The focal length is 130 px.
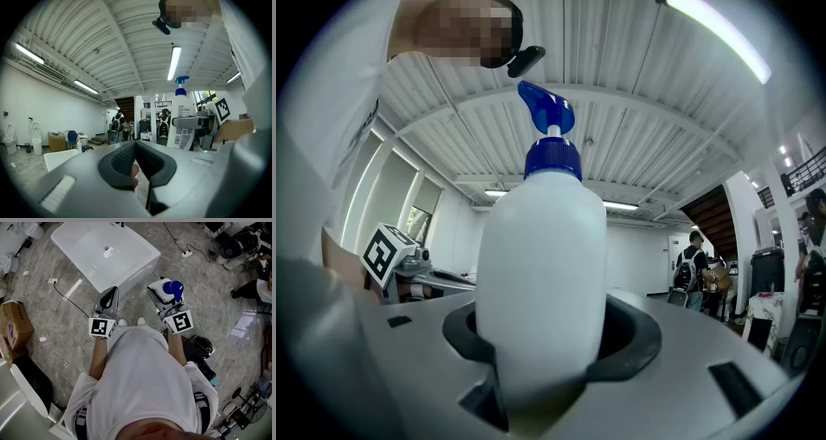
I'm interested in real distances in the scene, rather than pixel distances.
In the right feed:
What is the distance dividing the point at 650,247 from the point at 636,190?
243.1cm

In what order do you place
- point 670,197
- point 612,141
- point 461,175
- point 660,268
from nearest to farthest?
point 612,141, point 670,197, point 461,175, point 660,268

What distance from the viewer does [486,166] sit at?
2.412m

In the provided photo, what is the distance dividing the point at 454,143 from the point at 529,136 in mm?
1354

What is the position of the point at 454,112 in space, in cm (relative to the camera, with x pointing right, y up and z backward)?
(-115.4, 128.8, -107.8)

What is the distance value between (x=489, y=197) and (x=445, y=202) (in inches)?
49.54

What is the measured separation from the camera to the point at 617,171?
213.6 cm

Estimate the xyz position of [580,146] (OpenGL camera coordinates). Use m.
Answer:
(0.435, 1.082, -1.758)

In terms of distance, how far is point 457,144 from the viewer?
178.8 centimetres

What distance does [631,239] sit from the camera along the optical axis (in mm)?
3738

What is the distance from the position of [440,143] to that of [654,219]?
5.317 meters

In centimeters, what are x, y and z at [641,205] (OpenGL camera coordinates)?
(240.8, 37.3, -305.0)

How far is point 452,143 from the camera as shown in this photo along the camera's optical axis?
5.754 ft

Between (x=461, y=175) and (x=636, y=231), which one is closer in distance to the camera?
(x=461, y=175)

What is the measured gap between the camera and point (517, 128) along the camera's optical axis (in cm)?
154.6

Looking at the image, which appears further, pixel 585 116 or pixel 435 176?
pixel 435 176

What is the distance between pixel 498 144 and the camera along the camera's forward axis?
72.55 inches

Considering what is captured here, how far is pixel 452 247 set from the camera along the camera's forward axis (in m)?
3.015

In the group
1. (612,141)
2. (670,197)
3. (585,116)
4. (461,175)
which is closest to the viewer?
(585,116)

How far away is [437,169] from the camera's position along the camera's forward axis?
7.097 feet

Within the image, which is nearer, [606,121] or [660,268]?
[606,121]

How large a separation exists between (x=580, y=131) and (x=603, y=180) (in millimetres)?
1214

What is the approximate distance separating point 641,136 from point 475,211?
4.607 metres
